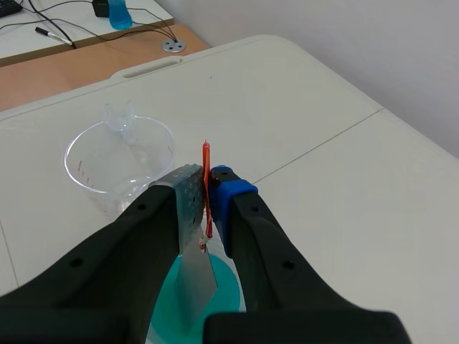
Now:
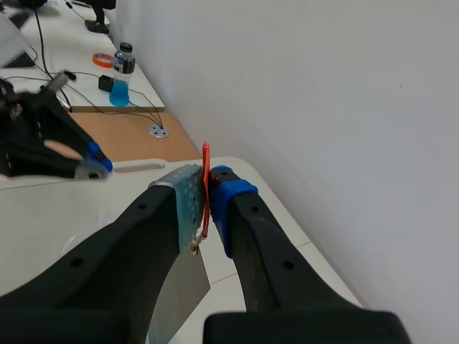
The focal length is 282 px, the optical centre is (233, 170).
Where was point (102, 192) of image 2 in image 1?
[115, 102]
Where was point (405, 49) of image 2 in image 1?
out of view
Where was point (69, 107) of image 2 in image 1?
[71, 43]
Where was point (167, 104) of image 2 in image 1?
[175, 14]
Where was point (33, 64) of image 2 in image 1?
[21, 8]
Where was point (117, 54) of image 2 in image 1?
out of view
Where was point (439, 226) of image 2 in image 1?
out of view
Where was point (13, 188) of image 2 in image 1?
[13, 117]
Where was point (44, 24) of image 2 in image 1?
out of view
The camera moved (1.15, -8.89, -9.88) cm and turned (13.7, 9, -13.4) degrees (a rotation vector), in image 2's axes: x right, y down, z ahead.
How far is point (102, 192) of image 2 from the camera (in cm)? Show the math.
Match in image 1: (115, 102)
Lens distortion: small
With the camera's turn undone = (115, 102) rotated by (-13.7, -9, 13.4) degrees = (78, 136)
Parallax in y = 136 - 192 = -56 px
Pixels from centre = 136 - 170 = -34 px
Depth = (focal length * move down - pixels from centre * move ahead) / parallax = (282 * (-8.89) - (-34) * (-9.88)) / (-56) = (-2506.98 - 335.92) / (-56) = -2842.9 / (-56) = 50.8 cm
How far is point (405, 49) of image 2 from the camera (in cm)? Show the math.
Match in image 1: out of view, so can't triangulate
Depth by eye: about 48.0 cm
